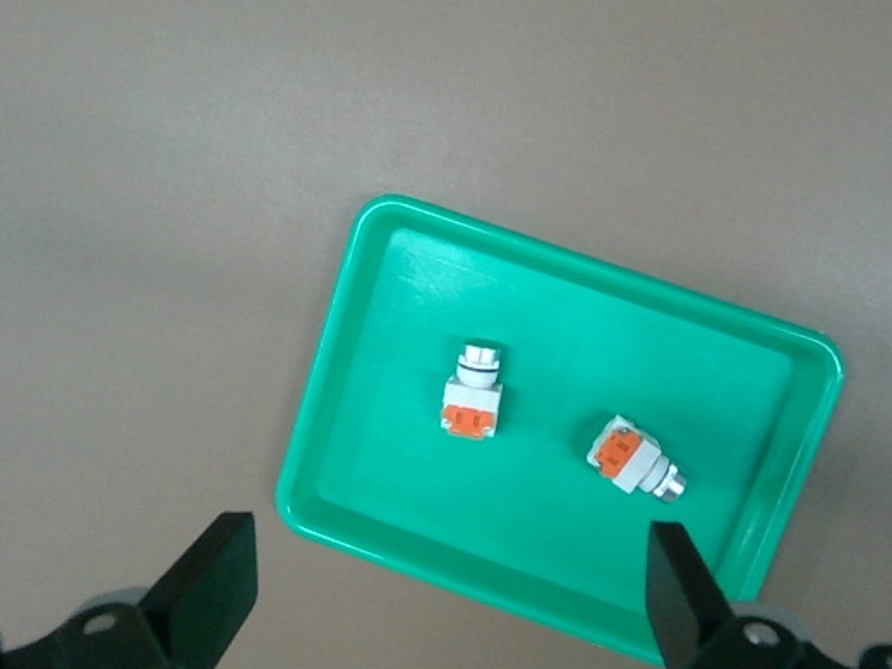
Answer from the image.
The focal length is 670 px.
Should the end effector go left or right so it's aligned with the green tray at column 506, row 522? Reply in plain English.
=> My answer: right.
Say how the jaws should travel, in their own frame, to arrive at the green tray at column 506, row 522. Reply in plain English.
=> You'd move 1.9 cm to the right, 12.1 cm down and 30.9 cm forward.
